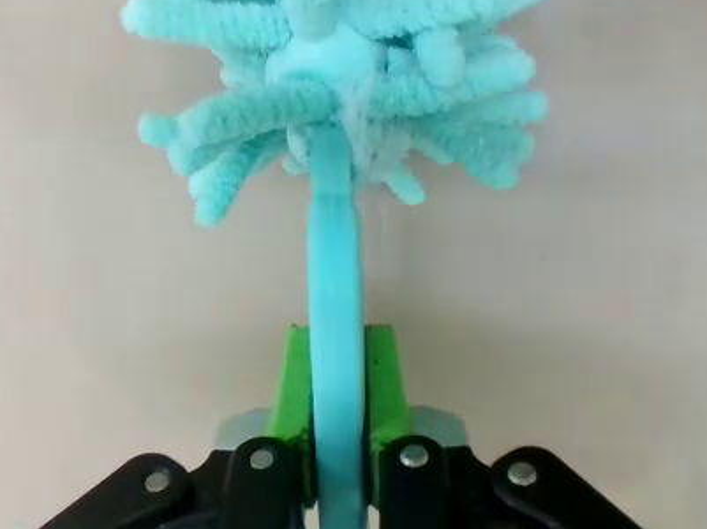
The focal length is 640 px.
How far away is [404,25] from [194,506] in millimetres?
83

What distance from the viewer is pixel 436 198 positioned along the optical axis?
0.684 feet

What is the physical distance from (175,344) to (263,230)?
56mm

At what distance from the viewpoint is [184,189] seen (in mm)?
221

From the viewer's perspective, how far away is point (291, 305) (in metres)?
0.221

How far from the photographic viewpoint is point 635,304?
0.203m

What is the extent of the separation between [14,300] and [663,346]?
0.827ft

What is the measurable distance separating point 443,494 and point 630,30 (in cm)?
16.9

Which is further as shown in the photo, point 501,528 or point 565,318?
point 565,318

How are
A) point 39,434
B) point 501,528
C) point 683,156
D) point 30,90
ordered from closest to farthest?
point 501,528
point 683,156
point 30,90
point 39,434

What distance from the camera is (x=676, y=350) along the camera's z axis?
20.3cm

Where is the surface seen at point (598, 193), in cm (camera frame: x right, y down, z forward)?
(8.2, -2.3, 20.0)

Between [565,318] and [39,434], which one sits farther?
[39,434]

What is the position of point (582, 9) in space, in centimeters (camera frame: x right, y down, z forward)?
(7.8, -8.4, 19.2)

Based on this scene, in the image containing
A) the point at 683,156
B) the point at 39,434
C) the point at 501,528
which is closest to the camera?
the point at 501,528

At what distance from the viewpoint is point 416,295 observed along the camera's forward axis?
214 millimetres

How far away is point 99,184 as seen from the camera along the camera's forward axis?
8.89 inches

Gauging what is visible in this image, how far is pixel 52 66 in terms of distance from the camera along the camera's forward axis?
223mm

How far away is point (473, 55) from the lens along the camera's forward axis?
102 millimetres

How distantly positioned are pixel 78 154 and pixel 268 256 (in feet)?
0.281

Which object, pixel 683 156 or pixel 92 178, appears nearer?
pixel 683 156

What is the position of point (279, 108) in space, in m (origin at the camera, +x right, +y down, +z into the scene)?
(-0.012, -0.025, 0.099)

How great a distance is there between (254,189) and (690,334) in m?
0.162
